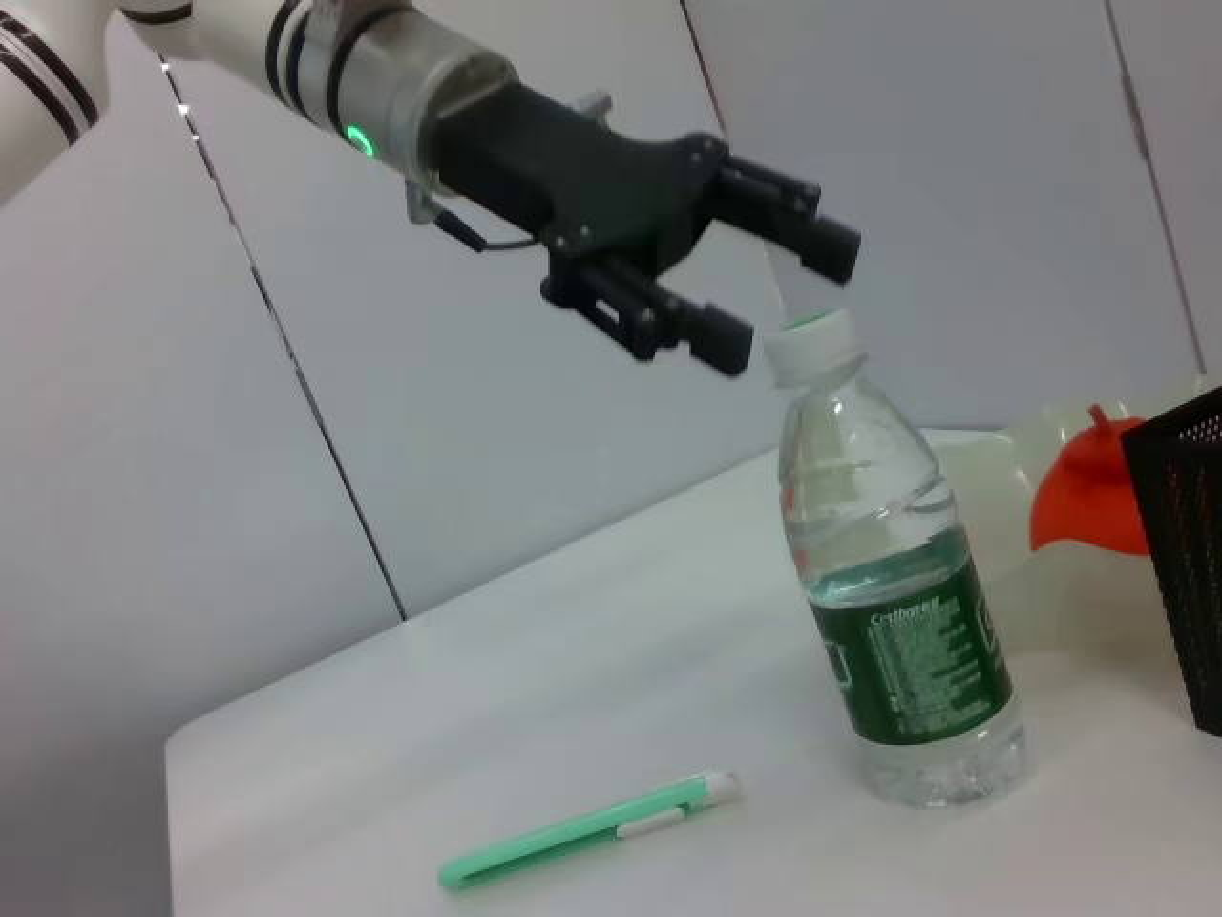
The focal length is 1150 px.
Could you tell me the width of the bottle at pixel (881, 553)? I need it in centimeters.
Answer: 5.7 centimeters
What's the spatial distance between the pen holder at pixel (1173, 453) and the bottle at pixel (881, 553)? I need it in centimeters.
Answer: 9.4 centimeters
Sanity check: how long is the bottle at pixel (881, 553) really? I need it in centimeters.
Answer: 17.6 centimeters
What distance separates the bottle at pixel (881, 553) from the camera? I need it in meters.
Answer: 0.391 meters
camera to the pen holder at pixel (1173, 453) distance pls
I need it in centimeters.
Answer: 36.2 centimeters
